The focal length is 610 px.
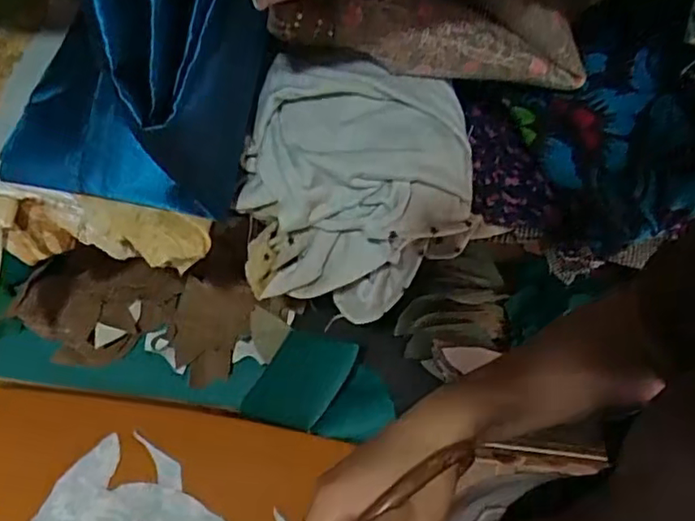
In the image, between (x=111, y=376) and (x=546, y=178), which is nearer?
(x=546, y=178)

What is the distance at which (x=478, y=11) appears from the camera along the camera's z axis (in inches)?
18.36

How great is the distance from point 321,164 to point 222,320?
0.321 meters

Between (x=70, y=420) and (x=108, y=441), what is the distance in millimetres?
49

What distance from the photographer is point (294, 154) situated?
0.468 m

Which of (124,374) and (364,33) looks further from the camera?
(124,374)

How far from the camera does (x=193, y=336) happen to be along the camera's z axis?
707 mm

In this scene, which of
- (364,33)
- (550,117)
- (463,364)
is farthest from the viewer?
(463,364)

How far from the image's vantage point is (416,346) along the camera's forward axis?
0.717 metres

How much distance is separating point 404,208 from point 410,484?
217mm

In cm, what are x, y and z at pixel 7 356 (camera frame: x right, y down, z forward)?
(-38.3, 10.8, 67.5)

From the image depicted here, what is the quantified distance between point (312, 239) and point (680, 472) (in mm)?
320

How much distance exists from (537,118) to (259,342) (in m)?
0.389

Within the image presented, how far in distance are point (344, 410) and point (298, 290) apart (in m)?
0.186

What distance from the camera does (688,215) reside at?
0.464m

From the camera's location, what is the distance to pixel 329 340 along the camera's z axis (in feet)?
2.290

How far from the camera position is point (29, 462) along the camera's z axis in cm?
53.6

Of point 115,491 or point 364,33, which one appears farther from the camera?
point 115,491

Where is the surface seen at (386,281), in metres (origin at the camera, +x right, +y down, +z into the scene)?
(0.033, 0.018, 0.527)

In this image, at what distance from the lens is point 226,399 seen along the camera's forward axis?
683mm

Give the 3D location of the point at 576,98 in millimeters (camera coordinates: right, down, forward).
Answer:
(186, -132, 509)

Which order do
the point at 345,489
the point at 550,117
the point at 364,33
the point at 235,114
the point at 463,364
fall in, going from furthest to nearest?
the point at 463,364 > the point at 235,114 > the point at 550,117 > the point at 364,33 > the point at 345,489

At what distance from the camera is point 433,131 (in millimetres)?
478
